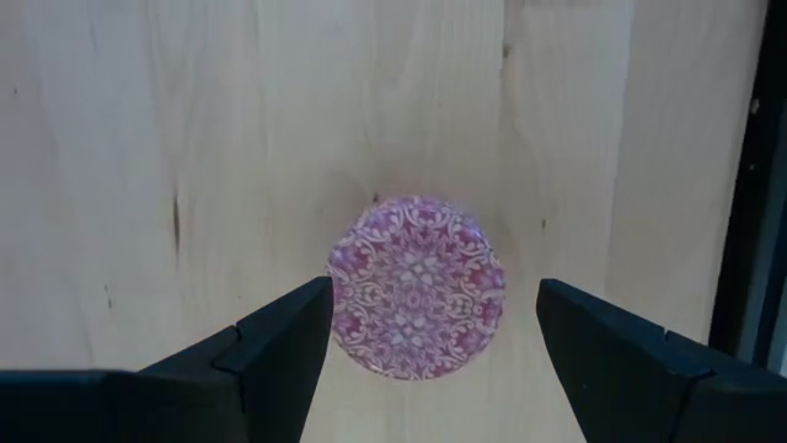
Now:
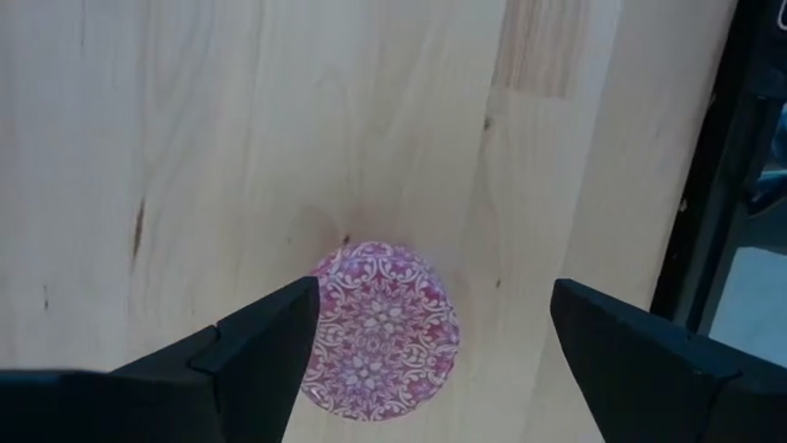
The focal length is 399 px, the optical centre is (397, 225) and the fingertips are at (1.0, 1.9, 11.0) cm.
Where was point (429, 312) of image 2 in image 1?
[467, 257]
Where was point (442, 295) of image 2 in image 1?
[478, 237]
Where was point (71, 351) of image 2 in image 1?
[139, 343]
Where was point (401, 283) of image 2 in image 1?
[432, 229]
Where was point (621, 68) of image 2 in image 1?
out of view
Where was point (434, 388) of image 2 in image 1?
[485, 338]
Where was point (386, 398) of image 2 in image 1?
[436, 354]
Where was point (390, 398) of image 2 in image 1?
[440, 353]
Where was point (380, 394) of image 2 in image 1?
[429, 350]
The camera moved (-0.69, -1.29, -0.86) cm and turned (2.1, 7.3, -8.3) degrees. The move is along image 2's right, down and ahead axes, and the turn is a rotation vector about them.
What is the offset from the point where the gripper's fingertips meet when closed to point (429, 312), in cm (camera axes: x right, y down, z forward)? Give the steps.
In image 1: (467, 257)
Lens distortion: small
Without the rotation = (467, 257) rotated by (-2.1, -7.3, 8.3) degrees = (409, 277)
Disparity in y = 277 − 312 = -35 px
Pixels from centre = 277 − 225 = 52 px
Depth = (focal length × move down − pixels from centre × move ahead) ÷ disparity = (399 × (-1.29) − 52 × (-0.86)) ÷ (-35) = (-514.71 − (-44.72)) ÷ (-35) = -469.99 ÷ (-35) = 13.4 cm
Right of the camera = (x − centre x) × depth ÷ focal length = (429 − 397) × 13.4 ÷ 399 = 1.1 cm
Down from the camera = (y − centre y) × depth ÷ focal length = (312 − 225) × 13.4 ÷ 399 = 2.9 cm
Offset = (right, down, depth) − fingertips = (1.1, 2.9, 13.4) − (1.0, 1.9, 11.0) = (0.1, 1.0, 2.4) cm
Between the fingers? no
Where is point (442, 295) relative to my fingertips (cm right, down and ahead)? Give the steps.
In image 1: (478, 237)
Lens distortion: small
Without the rotation = (478, 237) rotated by (-2.1, -7.3, 8.3) degrees = (423, 259)
Disparity in y = 259 − 295 = -36 px
Pixels from centre = 259 − 225 = 34 px
Depth = (focal length × move down − pixels from centre × move ahead) ÷ disparity = (399 × (-1.29) − 34 × (-0.86)) ÷ (-36) = (-514.71 − (-29.24)) ÷ (-36) = -485.47 ÷ (-36) = 13.5 cm
Right of the camera = (x − centre x) × depth ÷ focal length = (442 − 397) × 13.5 ÷ 399 = 1.5 cm
Down from the camera = (y − centre y) × depth ÷ focal length = (295 − 225) × 13.5 ÷ 399 = 2.4 cm
Offset = (right, down, depth) − fingertips = (1.5, 2.4, 13.5) − (1.0, 1.9, 11.0) = (0.5, 0.5, 2.5) cm
Between the fingers? no
